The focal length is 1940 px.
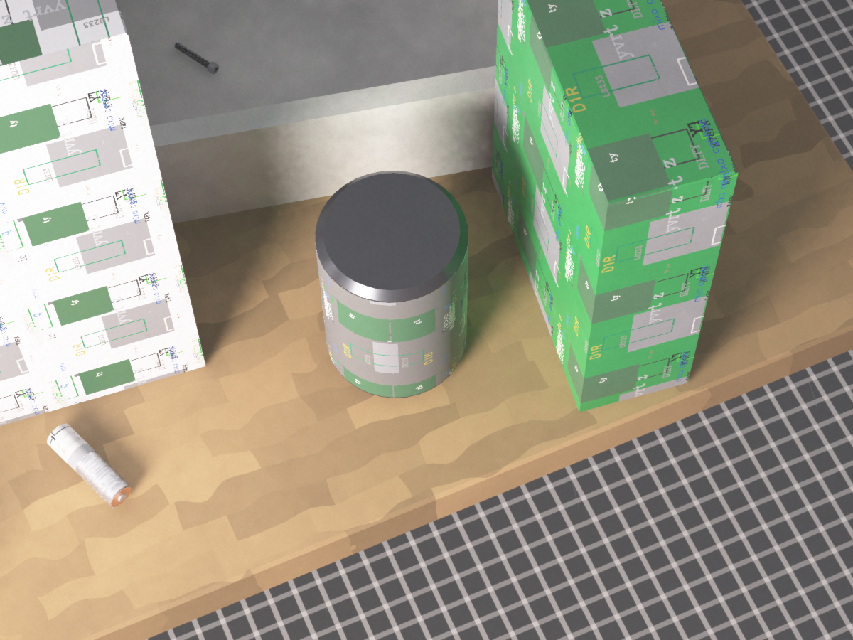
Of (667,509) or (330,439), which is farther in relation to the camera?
(667,509)

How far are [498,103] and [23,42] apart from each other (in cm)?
30.7

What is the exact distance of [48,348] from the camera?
37.64 inches

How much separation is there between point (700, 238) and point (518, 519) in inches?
45.16

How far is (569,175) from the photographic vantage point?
0.888 m

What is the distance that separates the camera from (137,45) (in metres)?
1.121

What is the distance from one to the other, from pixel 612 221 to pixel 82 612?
332mm

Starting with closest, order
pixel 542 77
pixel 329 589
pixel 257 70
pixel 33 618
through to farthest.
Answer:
pixel 542 77
pixel 33 618
pixel 257 70
pixel 329 589

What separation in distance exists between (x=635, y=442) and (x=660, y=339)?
109.4 cm

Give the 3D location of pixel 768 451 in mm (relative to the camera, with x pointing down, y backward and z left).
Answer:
(137, -2037, -358)

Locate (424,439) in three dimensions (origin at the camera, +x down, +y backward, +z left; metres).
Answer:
(0.062, -1.002, 0.001)

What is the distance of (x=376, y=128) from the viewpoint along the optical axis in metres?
1.027

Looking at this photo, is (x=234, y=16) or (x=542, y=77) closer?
(x=542, y=77)

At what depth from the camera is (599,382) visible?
38.73 inches

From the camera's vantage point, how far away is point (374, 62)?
1114 mm

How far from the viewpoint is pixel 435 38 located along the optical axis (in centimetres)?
112.2

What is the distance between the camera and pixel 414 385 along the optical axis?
999 mm
